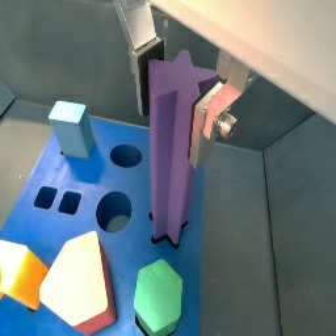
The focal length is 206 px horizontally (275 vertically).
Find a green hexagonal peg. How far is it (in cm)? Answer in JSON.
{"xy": [158, 295], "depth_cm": 16.0}
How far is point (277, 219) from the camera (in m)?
0.29
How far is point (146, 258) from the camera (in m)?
0.22
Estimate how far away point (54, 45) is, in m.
0.35
